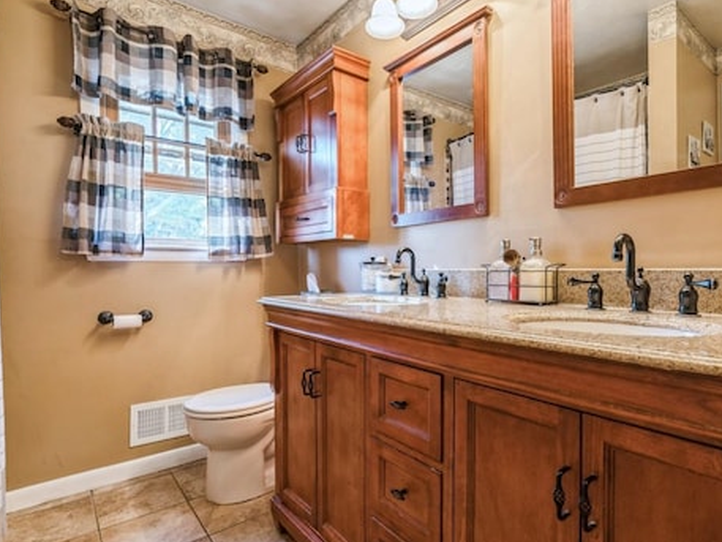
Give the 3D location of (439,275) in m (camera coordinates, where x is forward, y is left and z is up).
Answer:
(1.71, -0.35, -0.02)

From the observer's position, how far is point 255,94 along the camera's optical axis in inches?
105

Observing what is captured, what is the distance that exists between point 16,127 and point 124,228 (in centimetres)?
59

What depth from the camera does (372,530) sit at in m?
1.12

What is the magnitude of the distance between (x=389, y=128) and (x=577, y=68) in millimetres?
961

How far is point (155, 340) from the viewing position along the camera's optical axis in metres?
2.34

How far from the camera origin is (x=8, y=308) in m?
2.04

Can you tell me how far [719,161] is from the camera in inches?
36.1

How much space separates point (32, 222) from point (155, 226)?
19.4 inches

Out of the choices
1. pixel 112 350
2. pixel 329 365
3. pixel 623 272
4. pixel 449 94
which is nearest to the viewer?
pixel 623 272

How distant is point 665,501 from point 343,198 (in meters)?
1.82

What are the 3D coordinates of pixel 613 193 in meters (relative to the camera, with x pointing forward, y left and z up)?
(1.13, -0.76, 0.23)

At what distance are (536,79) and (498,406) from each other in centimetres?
117

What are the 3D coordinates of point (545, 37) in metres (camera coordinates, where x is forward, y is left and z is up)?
(1.34, -0.64, 0.80)

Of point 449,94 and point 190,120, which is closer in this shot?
point 449,94

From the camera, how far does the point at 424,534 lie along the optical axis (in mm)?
943

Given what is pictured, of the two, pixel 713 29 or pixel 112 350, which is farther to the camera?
pixel 112 350

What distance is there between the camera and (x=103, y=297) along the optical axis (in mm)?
2235

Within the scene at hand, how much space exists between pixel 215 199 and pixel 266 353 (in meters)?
0.99

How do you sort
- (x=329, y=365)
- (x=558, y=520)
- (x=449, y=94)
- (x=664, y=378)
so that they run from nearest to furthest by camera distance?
(x=664, y=378) → (x=558, y=520) → (x=329, y=365) → (x=449, y=94)

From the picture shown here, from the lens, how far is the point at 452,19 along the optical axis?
170 centimetres

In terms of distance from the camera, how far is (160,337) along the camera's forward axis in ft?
7.74

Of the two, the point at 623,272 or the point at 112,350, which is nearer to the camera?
the point at 623,272
